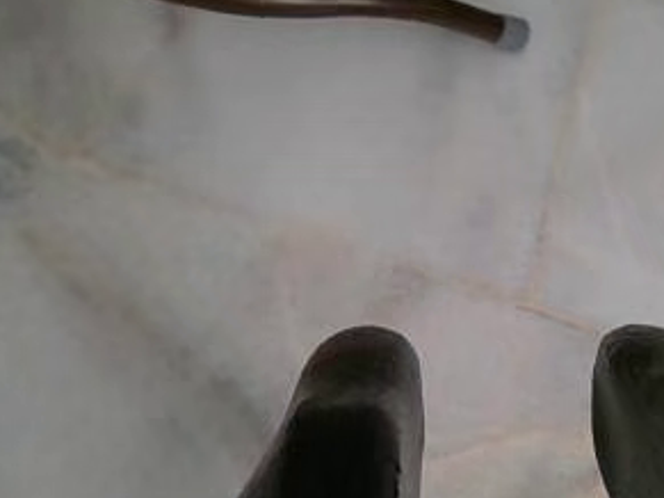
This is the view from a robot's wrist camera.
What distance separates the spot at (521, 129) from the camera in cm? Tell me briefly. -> Roughly 69.8 cm.
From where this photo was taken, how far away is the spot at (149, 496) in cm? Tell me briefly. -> About 68.5 cm.
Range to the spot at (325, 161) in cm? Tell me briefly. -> About 72.5 cm from the camera.
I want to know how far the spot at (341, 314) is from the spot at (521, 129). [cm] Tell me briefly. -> Just about 19.6 cm.
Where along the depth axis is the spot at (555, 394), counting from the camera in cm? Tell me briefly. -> Close to 64.2 cm.
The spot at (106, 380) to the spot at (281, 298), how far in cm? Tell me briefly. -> That's roughly 14.8 cm.
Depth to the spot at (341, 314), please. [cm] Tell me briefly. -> 69.0 cm.
